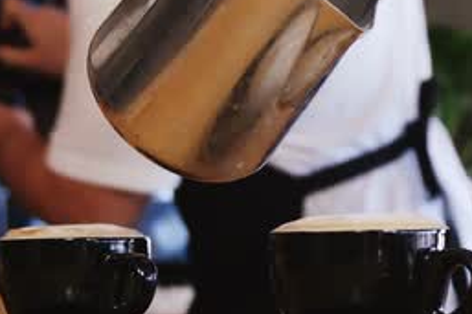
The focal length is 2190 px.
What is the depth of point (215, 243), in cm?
181.2
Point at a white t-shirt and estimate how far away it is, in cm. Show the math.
Position in the image: (324, 122)
Edge pixels: (63, 92), (445, 129)
Apparent span = √((445 − 63)² + (129 − 92)²) = 384 px
Real span ≈ 32.8 cm
Depth = focal length × real span / apparent span = 2190 × 32.8 / 384 = 187.1 cm
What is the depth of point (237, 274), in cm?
181.4
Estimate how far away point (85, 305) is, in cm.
98.0
